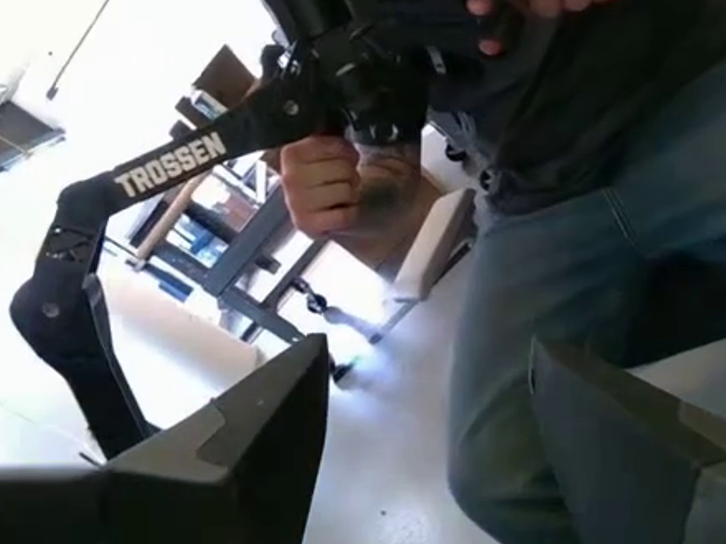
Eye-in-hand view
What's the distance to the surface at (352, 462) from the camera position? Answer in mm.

About 2326 mm.

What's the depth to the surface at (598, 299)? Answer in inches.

About 21.7 in.

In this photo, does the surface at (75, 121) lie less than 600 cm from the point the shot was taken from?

Yes.

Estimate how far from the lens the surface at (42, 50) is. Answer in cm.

About 392.5 cm.

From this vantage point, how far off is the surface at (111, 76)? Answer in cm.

About 384.5 cm.

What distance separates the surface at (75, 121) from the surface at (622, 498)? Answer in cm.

About 475.3 cm.

